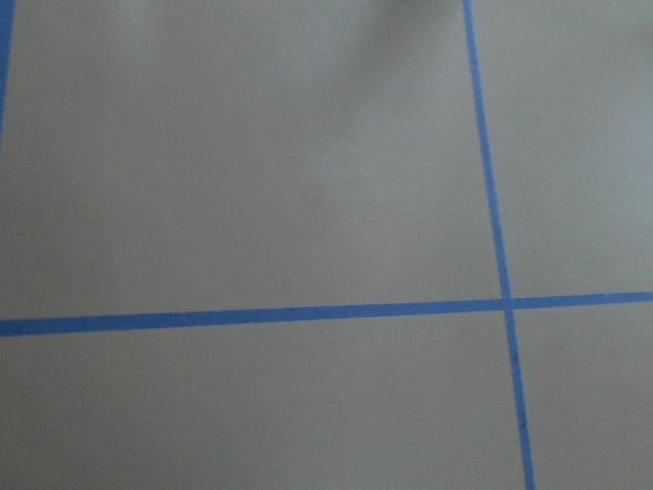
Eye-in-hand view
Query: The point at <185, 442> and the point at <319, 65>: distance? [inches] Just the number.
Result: 12.3
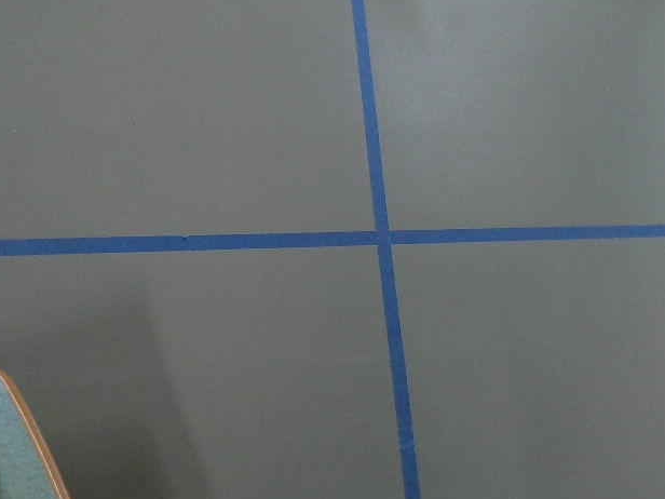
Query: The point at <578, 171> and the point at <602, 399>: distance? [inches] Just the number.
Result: 7.0
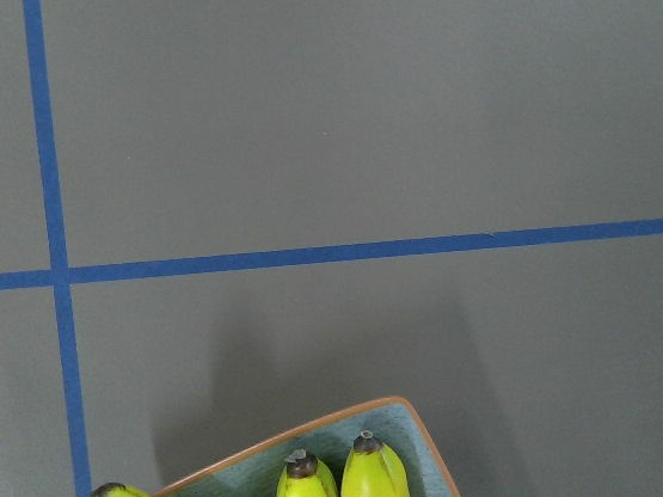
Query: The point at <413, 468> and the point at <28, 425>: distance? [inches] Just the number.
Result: 9.3
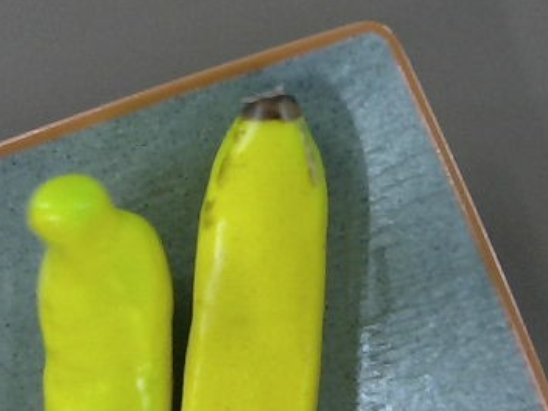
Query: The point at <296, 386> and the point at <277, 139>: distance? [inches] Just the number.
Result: 2.6
